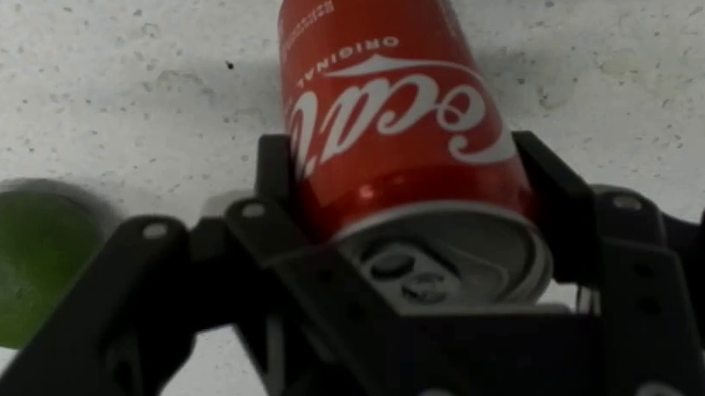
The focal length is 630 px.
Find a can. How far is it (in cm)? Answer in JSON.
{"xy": [411, 182], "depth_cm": 12.4}
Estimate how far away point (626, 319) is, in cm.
8.4
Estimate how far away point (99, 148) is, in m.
0.246
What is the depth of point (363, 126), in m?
0.136
